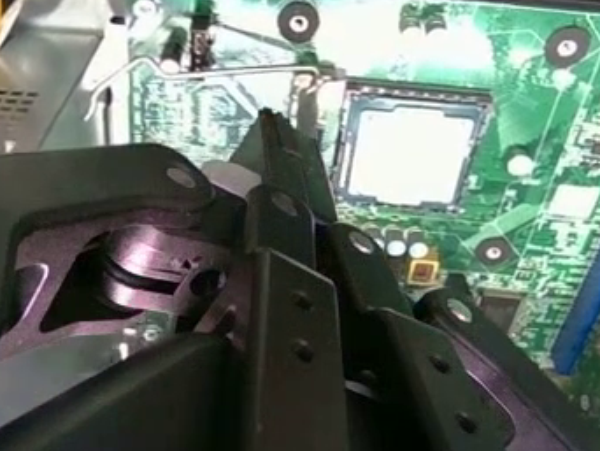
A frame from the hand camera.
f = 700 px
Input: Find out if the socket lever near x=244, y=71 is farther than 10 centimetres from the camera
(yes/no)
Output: yes
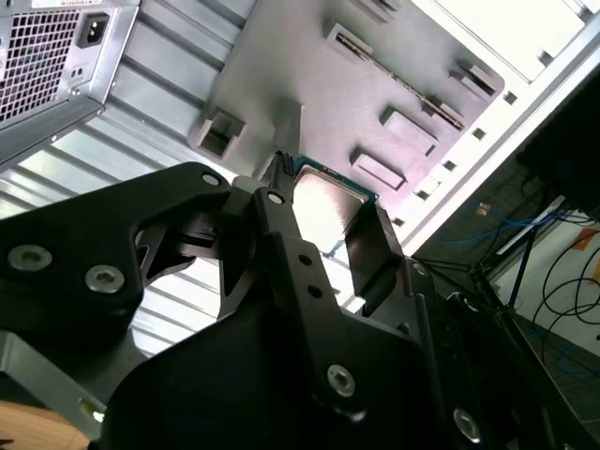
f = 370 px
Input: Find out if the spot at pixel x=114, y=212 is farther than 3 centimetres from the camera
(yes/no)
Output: yes
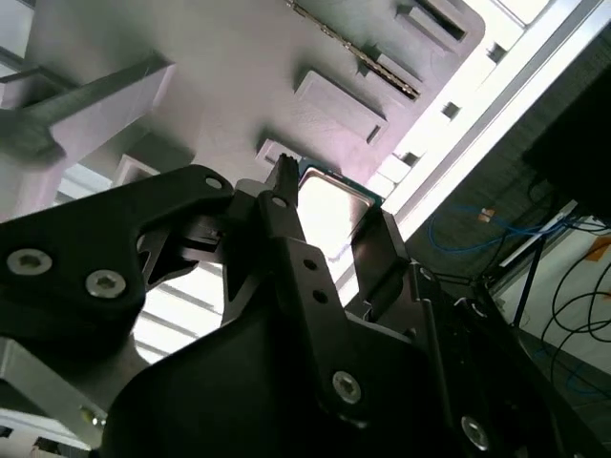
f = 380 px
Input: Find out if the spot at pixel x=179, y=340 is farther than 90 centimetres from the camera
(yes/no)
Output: no
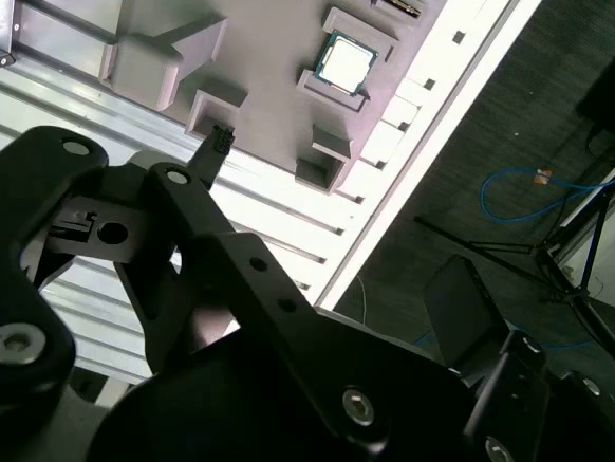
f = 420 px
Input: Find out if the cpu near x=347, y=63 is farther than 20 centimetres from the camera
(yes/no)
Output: yes
